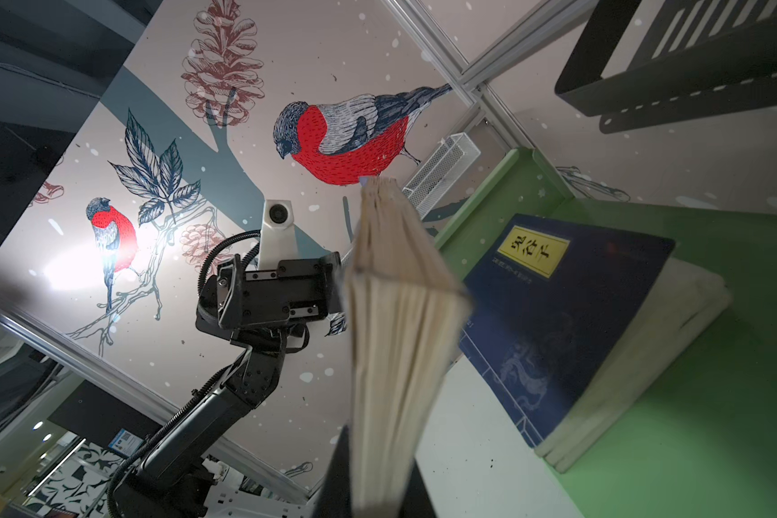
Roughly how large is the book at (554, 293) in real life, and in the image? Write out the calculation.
True span ≈ 17.3 cm
Edge pixels: (498, 238), (649, 385)
Span in the image = sqrt((649 - 498)^2 + (385 - 238)^2) = 211 px
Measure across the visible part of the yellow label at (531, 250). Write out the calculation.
True span ≈ 3.0 cm
Edge pixels: (523, 265), (541, 233)
Span in the image = sqrt((541 - 523)^2 + (265 - 233)^2) = 37 px
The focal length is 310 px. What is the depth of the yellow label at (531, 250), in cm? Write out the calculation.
Distance from the camera = focal length * true span / span in the image = 310 * 3.0 / 37 = 25.1 cm
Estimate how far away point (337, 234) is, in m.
0.73
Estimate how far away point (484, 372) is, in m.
0.23
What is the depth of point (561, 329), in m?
0.20
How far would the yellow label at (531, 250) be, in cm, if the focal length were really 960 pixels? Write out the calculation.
Distance from the camera = focal length * true span / span in the image = 960 * 3.0 / 37 = 77.8 cm
